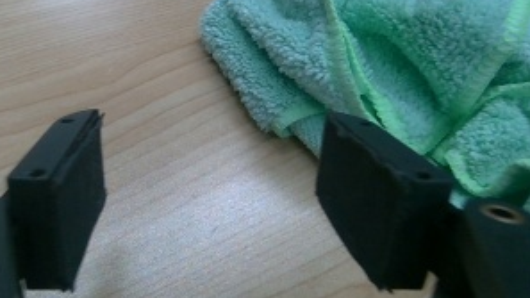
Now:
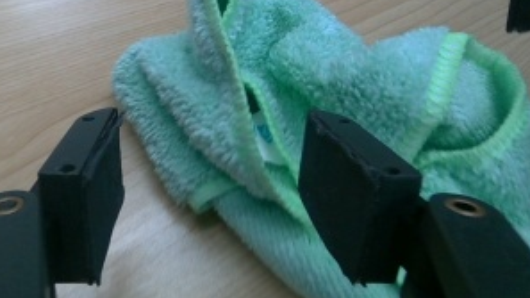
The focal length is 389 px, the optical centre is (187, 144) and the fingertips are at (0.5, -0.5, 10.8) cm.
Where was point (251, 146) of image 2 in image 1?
[343, 66]
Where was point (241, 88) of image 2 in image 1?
[336, 18]
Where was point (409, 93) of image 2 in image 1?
[489, 22]
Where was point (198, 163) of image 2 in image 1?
[286, 90]
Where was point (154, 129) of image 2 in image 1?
[243, 63]
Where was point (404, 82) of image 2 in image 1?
[485, 13]
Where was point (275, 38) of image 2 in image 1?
out of view
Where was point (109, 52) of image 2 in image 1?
[193, 6]
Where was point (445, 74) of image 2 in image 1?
[521, 10]
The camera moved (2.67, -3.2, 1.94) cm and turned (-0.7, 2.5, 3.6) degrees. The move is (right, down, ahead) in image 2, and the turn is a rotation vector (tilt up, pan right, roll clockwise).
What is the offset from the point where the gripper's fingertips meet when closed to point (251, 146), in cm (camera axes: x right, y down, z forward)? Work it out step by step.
Same point in image 1: (343, 66)
Lens distortion: small
With the camera's turn undone = (343, 66) rotated by (0.7, -2.5, -3.6) degrees = (319, 53)
Disparity in y = 53 - 146 = -93 px
Pixels from centre = 53 - 144 = -91 px
Depth = (focal length × move down - pixels from centre × move ahead) / disparity = (389 × (-3.2) - (-91) × 1.94) / (-93) = (-1244.8 - (-176.54)) / (-93) = -1068.26 / (-93) = 11.5 cm
Right of the camera = (x - centre x) × depth / focal length = (251 - 187) × 11.5 / 389 = 1.9 cm
Down from the camera = (y - centre y) × depth / focal length = (146 - 144) × 11.5 / 389 = 0.1 cm
From the fingertips = (right, down, depth) - fingertips = (1.9, 0.1, 11.5) - (0.5, -0.5, 10.8) = (1.4, 0.6, 0.7) cm
Between the fingers? yes
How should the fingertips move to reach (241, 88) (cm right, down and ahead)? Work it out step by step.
Same point in image 1: (336, 18)
Lens distortion: small
With the camera's turn undone = (336, 18) rotated by (0.7, -2.5, -3.6) degrees = (309, 6)
Disparity in y = 6 - 88 = -82 px
Pixels from centre = 6 - 144 = -138 px
Depth = (focal length × move down - pixels from centre × move ahead) / disparity = (389 × (-3.2) - (-138) × 1.94) / (-82) = (-1244.8 - (-267.72)) / (-82) = -977.08 / (-82) = 11.9 cm
Right of the camera = (x - centre x) × depth / focal length = (241 - 187) × 11.9 / 389 = 1.7 cm
Down from the camera = (y - centre y) × depth / focal length = (88 - 144) × 11.9 / 389 = -1.7 cm
From the fingertips = (right, down, depth) - fingertips = (1.7, -1.7, 11.9) - (0.5, -0.5, 10.8) = (1.2, -1.2, 1.1) cm
Between the fingers? maybe
